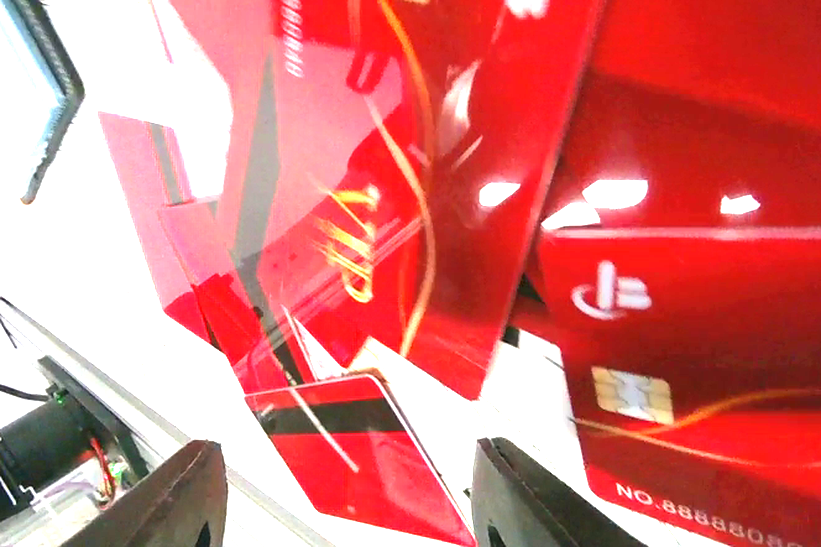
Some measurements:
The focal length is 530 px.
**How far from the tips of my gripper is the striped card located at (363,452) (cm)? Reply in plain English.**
Right now, the striped card located at (363,452) is 6.1 centimetres from the gripper tips.

